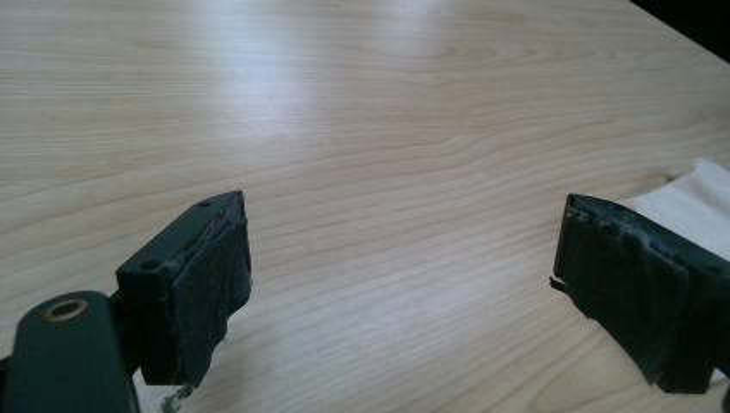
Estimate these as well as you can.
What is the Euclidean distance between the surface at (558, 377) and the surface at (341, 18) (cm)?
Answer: 25.8
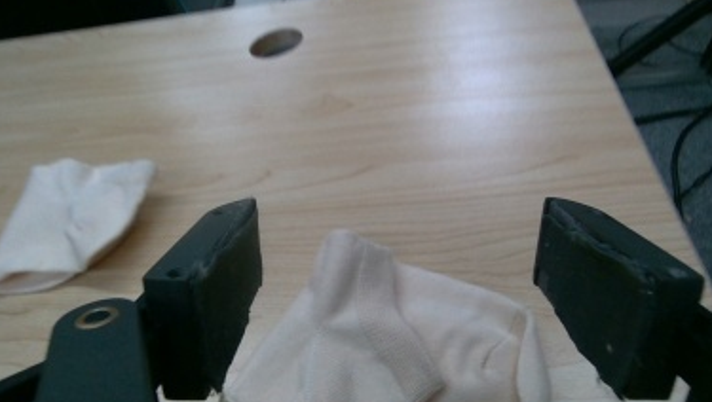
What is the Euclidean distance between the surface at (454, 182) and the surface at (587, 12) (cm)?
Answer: 166.8
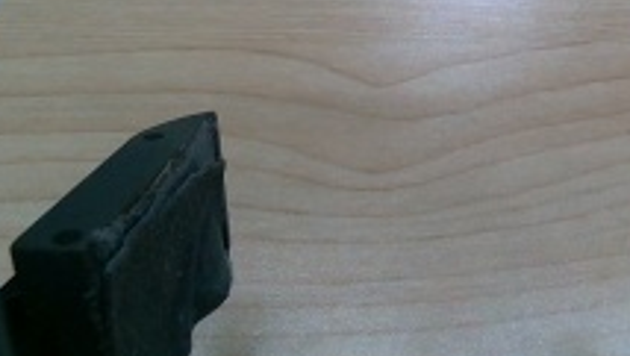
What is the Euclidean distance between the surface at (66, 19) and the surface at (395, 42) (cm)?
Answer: 8.0
